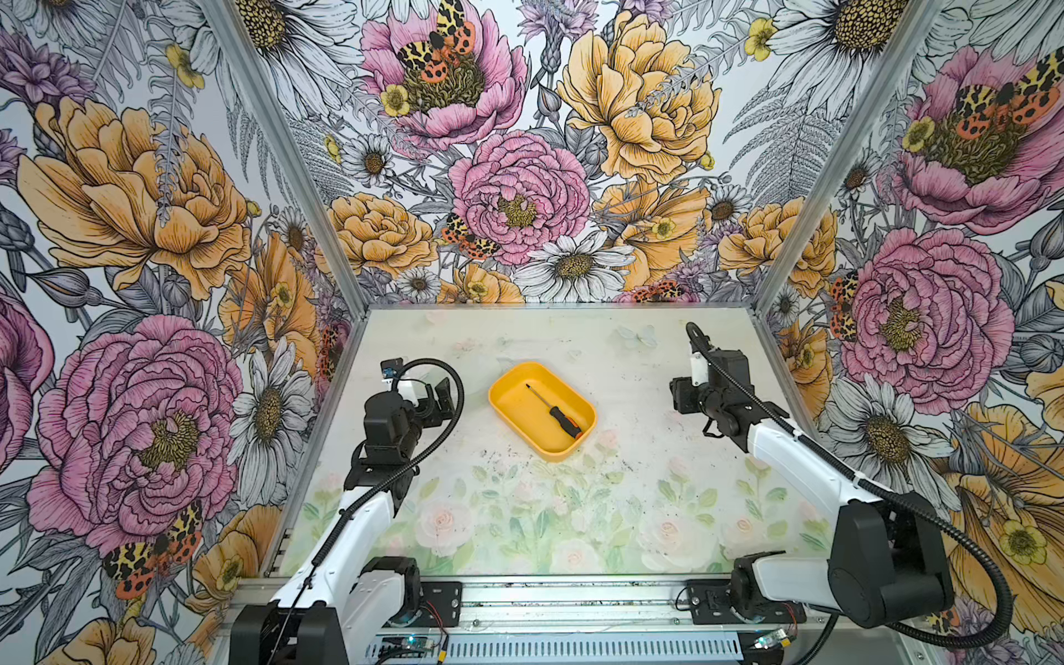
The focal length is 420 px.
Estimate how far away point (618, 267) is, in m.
1.179
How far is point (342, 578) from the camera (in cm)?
46.6
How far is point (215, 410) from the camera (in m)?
0.728
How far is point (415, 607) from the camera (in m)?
0.684
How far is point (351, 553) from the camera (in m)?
0.490
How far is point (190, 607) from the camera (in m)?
0.676
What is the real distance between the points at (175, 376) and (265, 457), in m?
0.276
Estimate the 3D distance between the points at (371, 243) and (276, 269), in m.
0.264
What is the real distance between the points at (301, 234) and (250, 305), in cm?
25.3
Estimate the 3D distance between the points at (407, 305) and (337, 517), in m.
0.835
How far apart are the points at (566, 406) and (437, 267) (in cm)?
53.3
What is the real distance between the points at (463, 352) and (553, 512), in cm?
48.7
